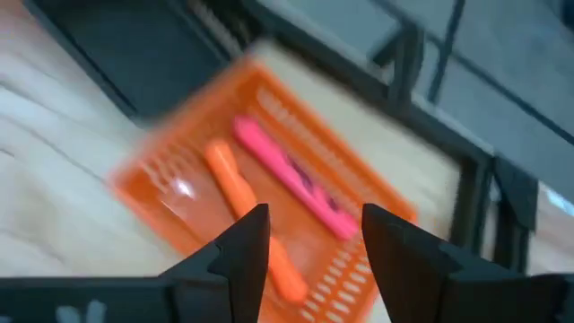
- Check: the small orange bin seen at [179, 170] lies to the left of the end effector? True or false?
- True
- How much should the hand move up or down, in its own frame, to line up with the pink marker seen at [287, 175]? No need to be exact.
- Down 1 in
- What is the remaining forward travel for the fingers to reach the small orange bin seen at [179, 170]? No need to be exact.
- 3 in
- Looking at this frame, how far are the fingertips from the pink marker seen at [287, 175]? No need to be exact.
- 4 in
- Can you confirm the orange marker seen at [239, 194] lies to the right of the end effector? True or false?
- False
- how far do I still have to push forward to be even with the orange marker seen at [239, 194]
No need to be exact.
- 3 in
